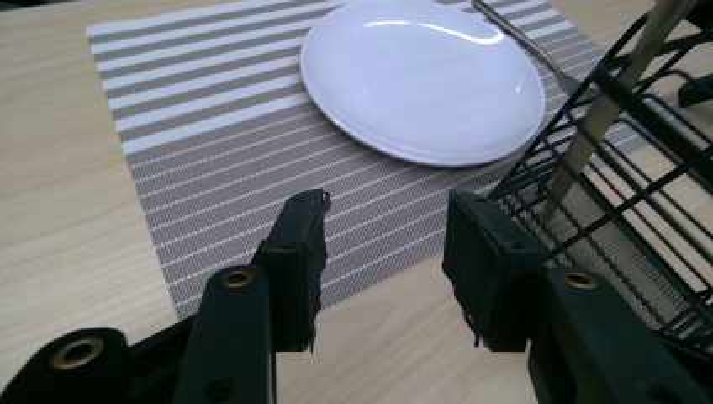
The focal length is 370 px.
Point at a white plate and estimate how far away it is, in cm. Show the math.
Pixel: (422, 79)
Edge pixels: (302, 46), (541, 118)
Span in pixels = sqrt((541 - 302)^2 + (118 - 46)^2) = 250 px
Real span ≈ 19.7 cm
Distance = focal length * real span / span in pixels = 370 * 19.7 / 250 = 29.2 cm
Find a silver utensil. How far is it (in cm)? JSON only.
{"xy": [525, 42], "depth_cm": 35.8}
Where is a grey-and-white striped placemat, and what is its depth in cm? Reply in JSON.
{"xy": [231, 143], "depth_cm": 25.6}
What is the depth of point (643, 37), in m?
0.130
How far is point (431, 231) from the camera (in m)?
0.238
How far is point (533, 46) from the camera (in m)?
0.353
